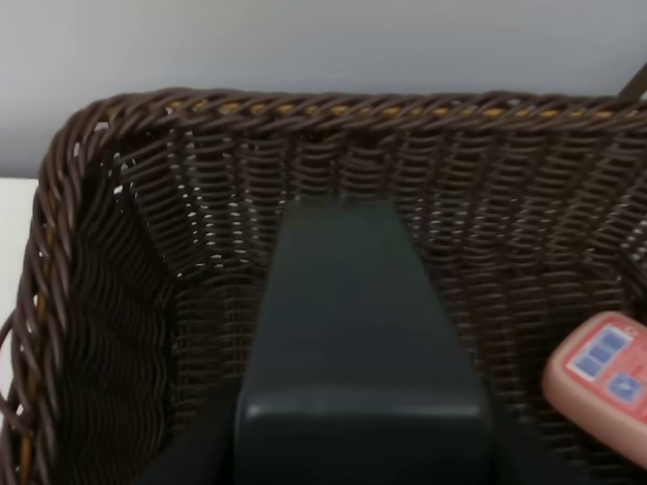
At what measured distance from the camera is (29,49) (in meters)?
0.28

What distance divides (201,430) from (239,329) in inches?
7.67

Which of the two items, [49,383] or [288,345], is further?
[49,383]

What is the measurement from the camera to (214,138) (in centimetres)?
24.0

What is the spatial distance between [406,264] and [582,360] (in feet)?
0.56

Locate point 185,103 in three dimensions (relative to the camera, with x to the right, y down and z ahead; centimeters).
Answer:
(-5.1, -5.1, 23.2)

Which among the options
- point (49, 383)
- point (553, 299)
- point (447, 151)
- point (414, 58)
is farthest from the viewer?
point (553, 299)

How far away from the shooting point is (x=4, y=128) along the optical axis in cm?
31.9

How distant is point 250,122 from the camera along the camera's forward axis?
0.23 m

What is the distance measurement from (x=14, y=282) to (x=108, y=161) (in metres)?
0.10

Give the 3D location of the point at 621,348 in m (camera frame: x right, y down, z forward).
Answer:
(0.124, 0.044, 0.260)

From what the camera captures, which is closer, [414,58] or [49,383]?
[49,383]

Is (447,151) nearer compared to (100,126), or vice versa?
(100,126)

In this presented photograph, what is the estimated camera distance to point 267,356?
0.298ft

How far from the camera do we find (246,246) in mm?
290

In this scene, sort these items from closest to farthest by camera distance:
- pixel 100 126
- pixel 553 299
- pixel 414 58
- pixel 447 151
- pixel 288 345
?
pixel 288 345, pixel 100 126, pixel 447 151, pixel 414 58, pixel 553 299

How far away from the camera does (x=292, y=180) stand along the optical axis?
262 mm

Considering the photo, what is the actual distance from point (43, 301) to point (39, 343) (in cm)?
1.3

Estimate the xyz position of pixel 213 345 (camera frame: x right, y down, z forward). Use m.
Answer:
(-0.050, 0.046, 0.282)

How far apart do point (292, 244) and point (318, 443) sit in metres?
0.06

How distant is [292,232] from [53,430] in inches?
3.86

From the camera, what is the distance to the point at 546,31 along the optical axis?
0.898 ft

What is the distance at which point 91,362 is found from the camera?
21.0 cm
